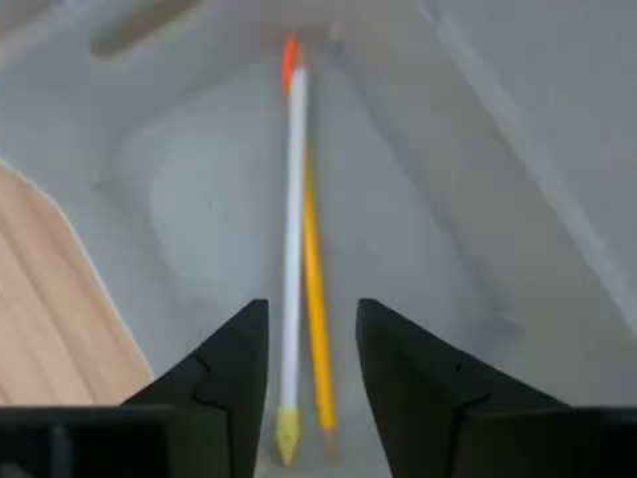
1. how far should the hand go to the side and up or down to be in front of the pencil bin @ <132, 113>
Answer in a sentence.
The lateral and vertical move bringing the gripper in line with the pencil bin @ <132, 113> is 3.0 in to the left and 1.7 in up.
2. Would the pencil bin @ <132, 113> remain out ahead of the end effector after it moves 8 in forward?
no
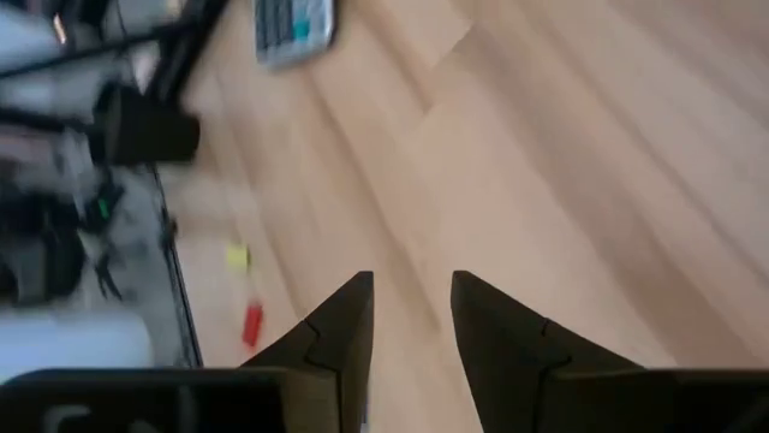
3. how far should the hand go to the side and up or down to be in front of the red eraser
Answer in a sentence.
The lateral and vertical move bringing the gripper in line with the red eraser is 5.7 in to the left and 7.1 in down.
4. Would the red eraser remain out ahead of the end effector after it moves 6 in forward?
yes
